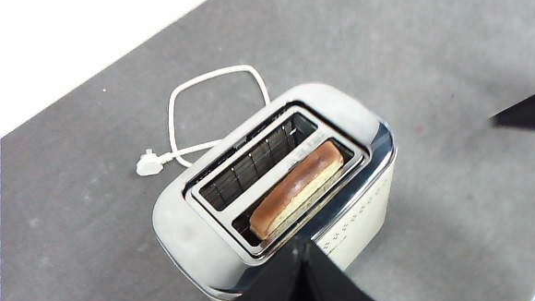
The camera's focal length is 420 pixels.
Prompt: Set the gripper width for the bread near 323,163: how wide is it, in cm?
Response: 3 centimeters.

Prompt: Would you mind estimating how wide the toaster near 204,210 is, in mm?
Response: 249 millimeters.

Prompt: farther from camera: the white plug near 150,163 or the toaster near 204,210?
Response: The white plug.

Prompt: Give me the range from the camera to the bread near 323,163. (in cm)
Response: 38 centimeters.

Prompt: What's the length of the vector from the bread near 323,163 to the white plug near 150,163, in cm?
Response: 36 centimeters.

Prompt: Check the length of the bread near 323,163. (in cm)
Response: 11 centimeters.

